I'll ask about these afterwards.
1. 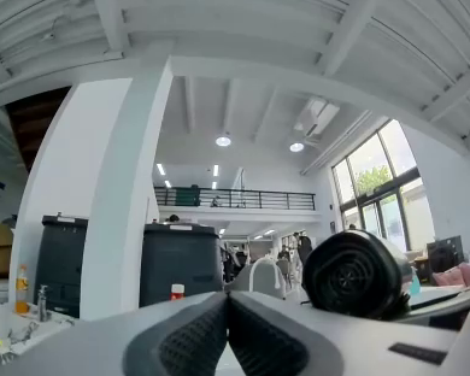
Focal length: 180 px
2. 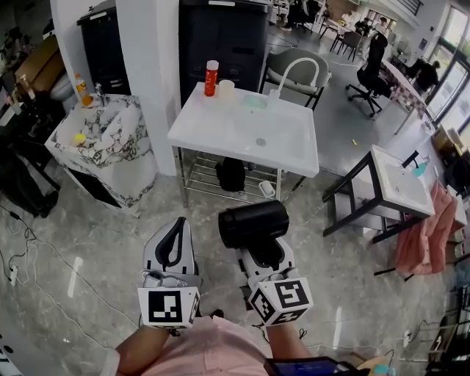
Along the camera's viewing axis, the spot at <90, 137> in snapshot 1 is 1.3 m out.
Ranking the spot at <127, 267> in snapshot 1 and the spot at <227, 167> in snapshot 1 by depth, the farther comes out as the spot at <227, 167> in snapshot 1.
